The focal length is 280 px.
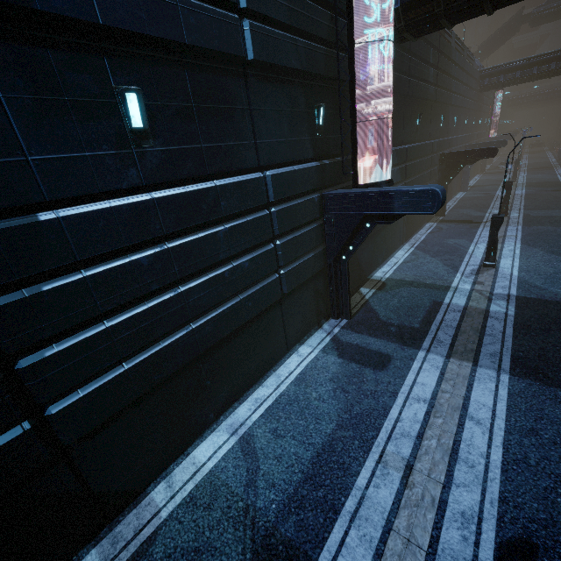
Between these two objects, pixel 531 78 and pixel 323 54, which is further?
pixel 531 78

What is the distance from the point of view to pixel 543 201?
77.2ft

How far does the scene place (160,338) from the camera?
5.83m

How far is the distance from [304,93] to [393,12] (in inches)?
247

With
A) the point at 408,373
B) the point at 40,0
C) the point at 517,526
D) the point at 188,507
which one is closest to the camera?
the point at 40,0

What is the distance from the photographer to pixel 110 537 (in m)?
5.39

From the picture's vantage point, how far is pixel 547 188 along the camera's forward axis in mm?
27453

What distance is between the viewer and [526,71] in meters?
28.8

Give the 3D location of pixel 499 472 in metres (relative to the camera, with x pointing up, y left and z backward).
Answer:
(-3.76, -4.29, -5.50)

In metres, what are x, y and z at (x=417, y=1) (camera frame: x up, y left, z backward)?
(10.29, -5.05, -10.34)

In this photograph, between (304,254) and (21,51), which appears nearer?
(21,51)

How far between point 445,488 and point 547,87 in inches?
4138

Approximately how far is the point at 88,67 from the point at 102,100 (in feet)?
1.40

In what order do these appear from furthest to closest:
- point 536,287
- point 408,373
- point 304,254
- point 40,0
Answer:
point 536,287, point 304,254, point 408,373, point 40,0

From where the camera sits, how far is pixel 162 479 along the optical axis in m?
6.30

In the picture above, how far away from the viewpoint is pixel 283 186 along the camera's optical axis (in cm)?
791

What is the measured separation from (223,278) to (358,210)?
196 inches

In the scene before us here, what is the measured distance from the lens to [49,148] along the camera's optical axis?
4066mm

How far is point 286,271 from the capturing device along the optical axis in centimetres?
859

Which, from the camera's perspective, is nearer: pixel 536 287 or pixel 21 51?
pixel 21 51

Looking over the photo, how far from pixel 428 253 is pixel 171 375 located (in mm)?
15430

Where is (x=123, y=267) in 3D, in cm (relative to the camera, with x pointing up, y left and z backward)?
(22, 274, -489)

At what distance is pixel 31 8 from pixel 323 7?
810 cm
